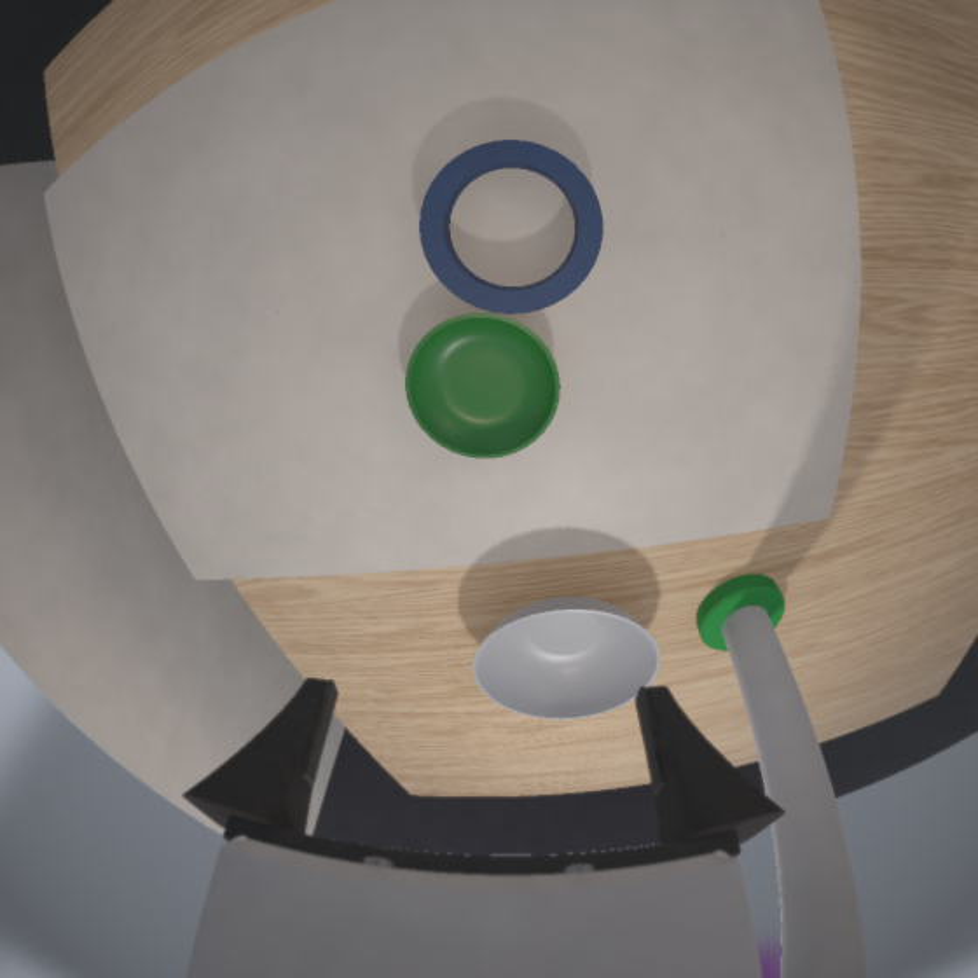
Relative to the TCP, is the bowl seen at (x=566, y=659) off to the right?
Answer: Yes.
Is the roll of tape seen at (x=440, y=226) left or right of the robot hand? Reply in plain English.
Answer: With respect to the fingers, the roll of tape is located on the left.
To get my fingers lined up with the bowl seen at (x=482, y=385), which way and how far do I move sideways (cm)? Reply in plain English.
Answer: The TCP must translate sideways to align with the bowl seen at (x=482, y=385), by 0.9 cm to the left.
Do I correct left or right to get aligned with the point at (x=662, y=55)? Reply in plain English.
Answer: To bring the tool in line with the point at (x=662, y=55), nudge it right.
